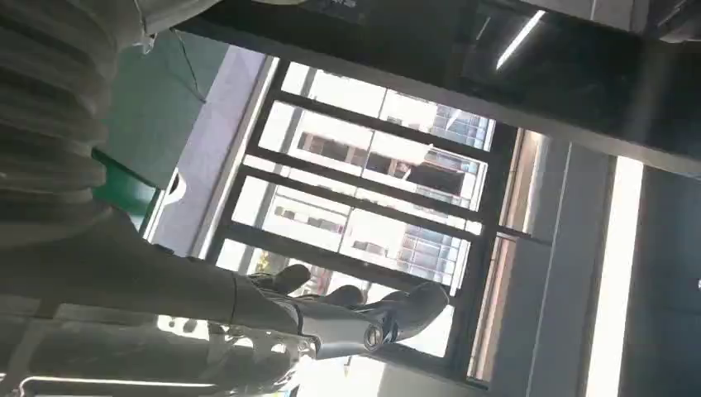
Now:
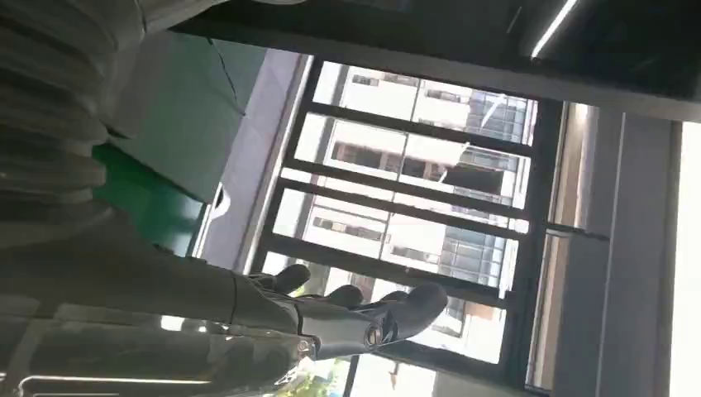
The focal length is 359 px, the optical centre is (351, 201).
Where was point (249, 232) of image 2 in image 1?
[206, 219]
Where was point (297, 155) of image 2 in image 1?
[261, 144]
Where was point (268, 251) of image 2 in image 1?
[225, 238]
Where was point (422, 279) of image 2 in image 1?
[380, 274]
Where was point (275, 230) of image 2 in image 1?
[234, 218]
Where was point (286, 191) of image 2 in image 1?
[248, 179]
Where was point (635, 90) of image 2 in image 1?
[556, 119]
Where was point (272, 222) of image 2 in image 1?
[231, 210]
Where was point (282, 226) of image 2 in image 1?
[242, 214]
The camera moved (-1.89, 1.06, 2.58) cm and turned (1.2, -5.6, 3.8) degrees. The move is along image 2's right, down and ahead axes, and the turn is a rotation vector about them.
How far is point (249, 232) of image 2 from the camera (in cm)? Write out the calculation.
In image 1: (206, 219)
Lens distortion: small
Corrected for the turn = (206, 219) rotated by (-1.2, 5.6, -3.8) degrees = (247, 234)
Shift in x = 247 - 249 = -2 px, too small to triangulate
Estimated depth: about 310.3 cm
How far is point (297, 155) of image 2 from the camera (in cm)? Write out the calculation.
In image 1: (261, 144)
Lens distortion: small
Corrected for the turn = (261, 144) rotated by (-1.2, 5.6, -3.8) degrees = (294, 158)
Shift in x = 294 - 297 = -3 px, too small to triangulate
Estimated depth: about 345.4 cm
